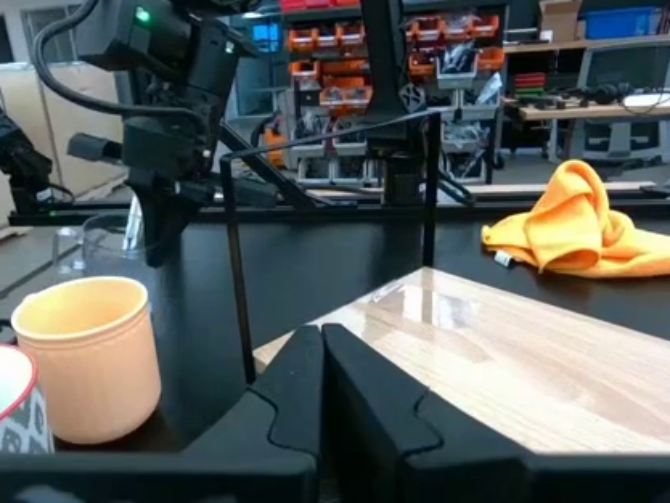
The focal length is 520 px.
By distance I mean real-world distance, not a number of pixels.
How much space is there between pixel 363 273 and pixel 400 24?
31.8 cm

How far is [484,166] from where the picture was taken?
250.8 centimetres

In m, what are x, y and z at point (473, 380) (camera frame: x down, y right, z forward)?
(0.077, 0.080, 0.320)

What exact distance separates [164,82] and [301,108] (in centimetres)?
198.4

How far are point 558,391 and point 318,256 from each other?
1.171 ft

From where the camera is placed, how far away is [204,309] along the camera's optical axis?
50.5 cm

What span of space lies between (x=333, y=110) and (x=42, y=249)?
2019 millimetres

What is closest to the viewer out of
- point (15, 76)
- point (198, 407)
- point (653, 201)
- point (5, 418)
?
point (5, 418)

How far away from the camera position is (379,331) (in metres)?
0.374

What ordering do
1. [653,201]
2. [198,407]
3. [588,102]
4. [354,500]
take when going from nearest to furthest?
[354,500] → [198,407] → [653,201] → [588,102]

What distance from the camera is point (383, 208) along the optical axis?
737 mm

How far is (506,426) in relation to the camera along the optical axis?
0.924ft

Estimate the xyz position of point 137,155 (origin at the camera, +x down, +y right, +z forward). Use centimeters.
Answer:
(-7.5, -15.5, 39.0)

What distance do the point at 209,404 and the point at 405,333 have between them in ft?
0.488

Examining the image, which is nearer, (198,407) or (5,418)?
(5,418)

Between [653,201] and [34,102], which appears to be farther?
[34,102]

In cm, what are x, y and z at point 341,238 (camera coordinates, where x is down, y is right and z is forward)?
(-1.6, 0.5, 67.9)

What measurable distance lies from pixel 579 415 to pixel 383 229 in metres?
0.441

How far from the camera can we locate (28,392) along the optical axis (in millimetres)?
207

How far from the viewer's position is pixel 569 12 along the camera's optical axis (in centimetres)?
377.0

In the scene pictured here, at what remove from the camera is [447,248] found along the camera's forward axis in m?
0.639

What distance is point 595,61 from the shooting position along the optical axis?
3.599 meters

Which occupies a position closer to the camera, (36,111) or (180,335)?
(180,335)
